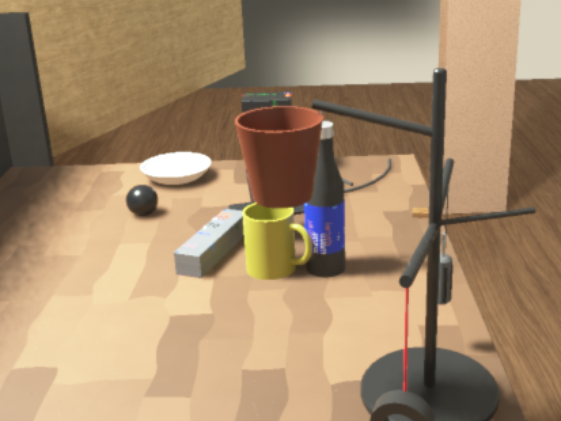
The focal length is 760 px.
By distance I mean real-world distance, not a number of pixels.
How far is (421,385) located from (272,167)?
12.56 inches

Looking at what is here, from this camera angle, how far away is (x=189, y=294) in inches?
44.14

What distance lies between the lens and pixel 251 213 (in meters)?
1.170

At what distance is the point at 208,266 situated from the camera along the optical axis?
1.178 m

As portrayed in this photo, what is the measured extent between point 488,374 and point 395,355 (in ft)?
0.370

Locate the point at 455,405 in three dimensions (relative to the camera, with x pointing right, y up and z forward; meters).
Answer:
(0.193, -0.215, 0.836)

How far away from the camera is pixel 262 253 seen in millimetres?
1130

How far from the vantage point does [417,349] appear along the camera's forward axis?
936mm

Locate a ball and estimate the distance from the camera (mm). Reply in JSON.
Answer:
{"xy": [141, 200], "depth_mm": 1353}

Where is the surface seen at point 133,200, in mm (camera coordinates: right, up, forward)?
(-256, 18, 1354)

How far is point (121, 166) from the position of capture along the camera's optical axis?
1.632 m

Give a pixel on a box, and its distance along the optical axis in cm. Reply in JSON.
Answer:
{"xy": [209, 245], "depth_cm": 117.7}

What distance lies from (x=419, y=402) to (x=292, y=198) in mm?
235

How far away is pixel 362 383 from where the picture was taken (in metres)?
0.883

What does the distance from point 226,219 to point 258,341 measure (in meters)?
0.313

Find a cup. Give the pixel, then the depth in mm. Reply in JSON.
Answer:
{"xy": [280, 154], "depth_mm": 746}

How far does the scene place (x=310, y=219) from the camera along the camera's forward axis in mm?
1116
